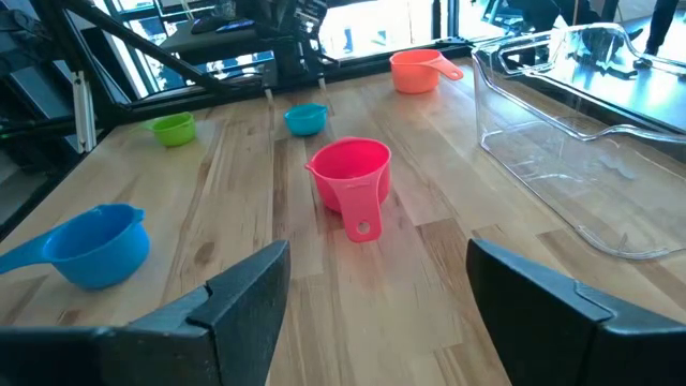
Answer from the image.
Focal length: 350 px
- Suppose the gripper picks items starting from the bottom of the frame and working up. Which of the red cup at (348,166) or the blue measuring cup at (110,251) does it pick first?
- the blue measuring cup
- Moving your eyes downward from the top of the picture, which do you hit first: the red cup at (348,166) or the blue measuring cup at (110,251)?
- the red cup
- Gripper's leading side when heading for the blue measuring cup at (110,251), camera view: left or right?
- left
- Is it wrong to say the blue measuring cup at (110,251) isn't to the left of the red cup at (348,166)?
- yes
